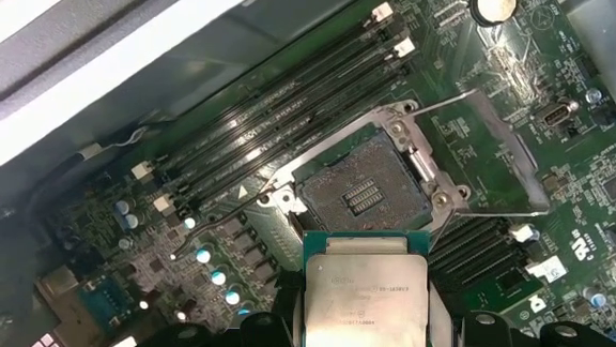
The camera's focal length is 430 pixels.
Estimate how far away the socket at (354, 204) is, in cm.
24.1
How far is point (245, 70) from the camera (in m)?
0.227
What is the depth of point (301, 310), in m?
0.140
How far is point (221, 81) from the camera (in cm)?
22.3
